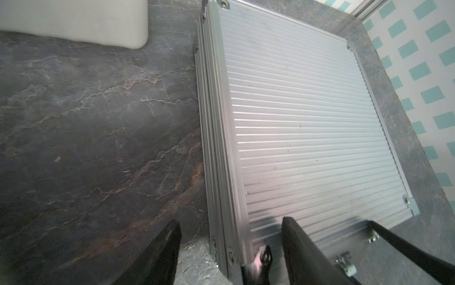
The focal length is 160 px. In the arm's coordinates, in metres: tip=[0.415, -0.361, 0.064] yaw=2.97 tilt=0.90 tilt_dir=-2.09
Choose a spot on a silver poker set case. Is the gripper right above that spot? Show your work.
Silver poker set case: at (301, 158)
Spot straight below the gripper: (229, 228)
Gap right in the image ≈ 0.055 m
Gap up in the image ≈ 0.043 m
Image right, in the arm's axes = (cos(yaw), sin(yaw)) = (cos(2.97), sin(2.97)) = (-0.985, 0.171)
Image up, in the arm's axes = (-sin(yaw), cos(yaw)) = (-0.171, -0.985)
Move = gap right * image right + gap up * image up = 0.055 * (-0.985, 0.171) + 0.043 * (-0.171, -0.985) = (-0.062, -0.033) m
Goal = tip + move = (0.415, -0.361) + (-0.062, -0.033) = (0.353, -0.394) m
Distance to move = sqrt((-0.062)^2 + (-0.033)^2) = 0.070 m
Lined up (within 0.02 m)? 0.070 >= 0.02, so no
